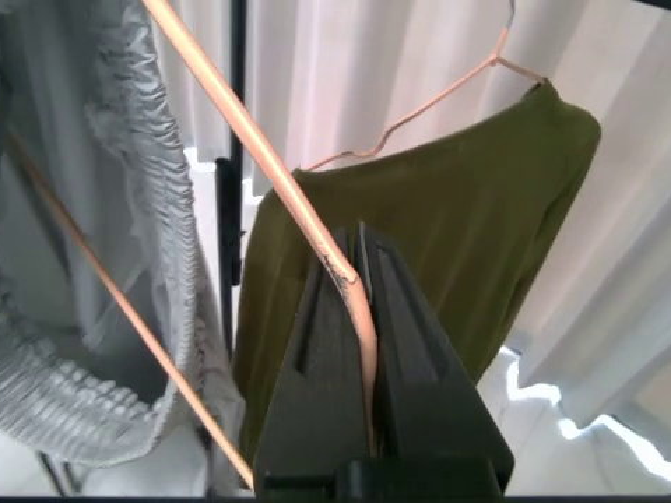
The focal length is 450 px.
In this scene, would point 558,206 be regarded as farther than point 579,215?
No

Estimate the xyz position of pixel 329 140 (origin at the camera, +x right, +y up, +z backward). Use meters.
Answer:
(-0.025, 0.364, -1.477)

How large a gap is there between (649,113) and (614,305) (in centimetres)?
45.0

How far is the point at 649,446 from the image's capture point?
1.284 metres

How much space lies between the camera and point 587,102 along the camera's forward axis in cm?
98.7

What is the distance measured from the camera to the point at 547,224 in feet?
2.042

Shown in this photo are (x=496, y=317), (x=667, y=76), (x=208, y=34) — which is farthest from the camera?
(x=208, y=34)

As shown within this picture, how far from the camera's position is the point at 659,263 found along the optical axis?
1.015 metres

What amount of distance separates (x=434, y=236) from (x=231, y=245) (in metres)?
0.415

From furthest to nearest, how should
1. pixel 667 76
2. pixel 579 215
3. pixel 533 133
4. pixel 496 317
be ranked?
pixel 579 215
pixel 667 76
pixel 496 317
pixel 533 133

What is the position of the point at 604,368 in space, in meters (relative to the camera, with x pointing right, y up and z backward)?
(0.698, -0.304, -1.195)

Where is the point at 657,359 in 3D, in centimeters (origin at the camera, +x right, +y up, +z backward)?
(75.3, -25.4, -107.9)

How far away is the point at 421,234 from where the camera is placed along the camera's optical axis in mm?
491

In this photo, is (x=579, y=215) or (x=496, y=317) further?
(x=579, y=215)

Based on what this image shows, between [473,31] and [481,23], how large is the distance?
2.7cm

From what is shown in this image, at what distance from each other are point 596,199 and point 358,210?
871mm

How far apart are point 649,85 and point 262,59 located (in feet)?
3.575

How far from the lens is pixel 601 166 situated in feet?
3.371

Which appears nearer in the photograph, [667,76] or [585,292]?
[667,76]

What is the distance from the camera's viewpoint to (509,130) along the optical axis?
1.603 feet

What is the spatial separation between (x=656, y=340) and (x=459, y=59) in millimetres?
811

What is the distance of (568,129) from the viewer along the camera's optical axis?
21.20 inches

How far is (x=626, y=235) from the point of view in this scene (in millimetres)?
1038
